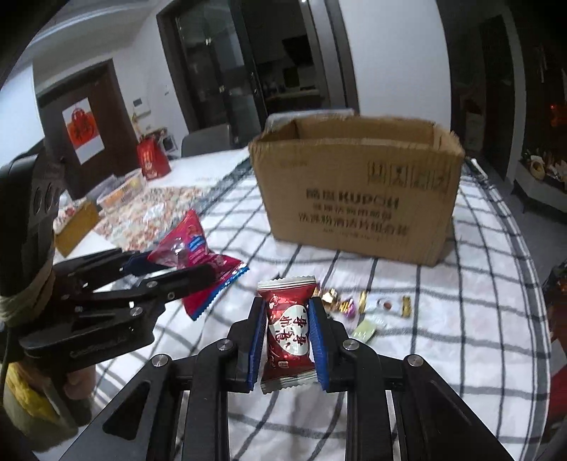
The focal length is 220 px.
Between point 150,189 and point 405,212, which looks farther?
point 150,189

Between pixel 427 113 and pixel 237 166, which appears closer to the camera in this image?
pixel 237 166

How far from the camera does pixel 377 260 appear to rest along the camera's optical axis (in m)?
0.27

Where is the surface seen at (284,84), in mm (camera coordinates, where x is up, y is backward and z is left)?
(2790, -3092, 50)

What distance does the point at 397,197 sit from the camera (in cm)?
19.3

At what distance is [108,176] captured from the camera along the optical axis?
65.97 inches

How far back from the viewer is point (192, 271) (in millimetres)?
129

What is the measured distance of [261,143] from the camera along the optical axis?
252mm

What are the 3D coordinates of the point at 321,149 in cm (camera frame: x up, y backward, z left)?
(9.1, -19.6, -3.3)

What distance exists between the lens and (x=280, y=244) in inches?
12.80

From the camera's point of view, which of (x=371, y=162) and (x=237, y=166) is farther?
(x=237, y=166)

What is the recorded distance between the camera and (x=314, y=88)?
275.8cm

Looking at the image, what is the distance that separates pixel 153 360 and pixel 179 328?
0.686 ft

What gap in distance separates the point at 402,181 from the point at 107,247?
27.17 inches

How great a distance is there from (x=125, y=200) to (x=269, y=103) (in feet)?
10.60

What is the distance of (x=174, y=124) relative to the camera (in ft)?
5.77

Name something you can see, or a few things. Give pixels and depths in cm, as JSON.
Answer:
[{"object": "open cardboard box", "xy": [354, 184], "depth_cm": 20.7}, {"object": "red gift bag", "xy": [152, 160], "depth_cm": 76.9}, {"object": "dark red wrapped candy", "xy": [288, 333], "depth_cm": 10.6}]
